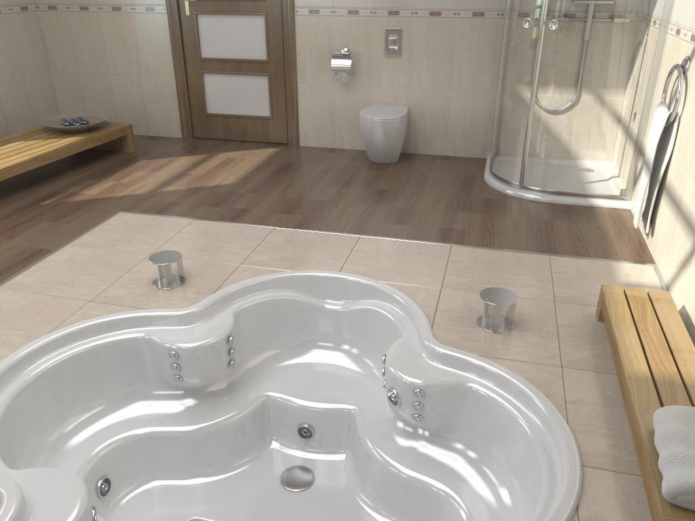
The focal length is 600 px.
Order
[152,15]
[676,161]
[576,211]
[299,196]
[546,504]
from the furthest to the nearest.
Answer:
[152,15], [299,196], [576,211], [676,161], [546,504]

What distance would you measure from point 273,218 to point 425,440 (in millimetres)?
1685

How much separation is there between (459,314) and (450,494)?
28.8 inches

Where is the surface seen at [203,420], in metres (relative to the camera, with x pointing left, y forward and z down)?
(0.61, 2.55, 0.68)

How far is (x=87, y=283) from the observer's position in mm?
2820

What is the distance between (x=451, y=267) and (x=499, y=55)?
2.12 m

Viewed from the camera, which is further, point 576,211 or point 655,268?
point 576,211

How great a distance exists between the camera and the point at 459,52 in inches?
173

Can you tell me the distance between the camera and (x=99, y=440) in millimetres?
2441

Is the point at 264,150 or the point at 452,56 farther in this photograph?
the point at 264,150

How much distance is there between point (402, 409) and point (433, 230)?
4.34 feet

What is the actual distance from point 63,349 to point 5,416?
36 cm

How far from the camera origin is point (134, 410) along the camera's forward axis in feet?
8.46

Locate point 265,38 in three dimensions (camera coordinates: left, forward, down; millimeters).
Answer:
(648, 4728, -1746)

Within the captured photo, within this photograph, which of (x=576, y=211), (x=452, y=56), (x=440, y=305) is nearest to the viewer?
(x=440, y=305)

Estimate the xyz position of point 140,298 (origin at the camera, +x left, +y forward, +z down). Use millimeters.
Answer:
(924, 2691, 171)

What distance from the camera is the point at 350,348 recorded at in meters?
2.91

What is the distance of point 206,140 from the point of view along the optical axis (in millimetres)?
5160

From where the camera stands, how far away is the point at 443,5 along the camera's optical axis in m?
4.28

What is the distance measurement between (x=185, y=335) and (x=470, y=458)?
1.24 m

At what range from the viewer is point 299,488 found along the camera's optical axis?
252 centimetres

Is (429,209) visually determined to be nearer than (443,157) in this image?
Yes

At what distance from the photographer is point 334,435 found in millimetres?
2673
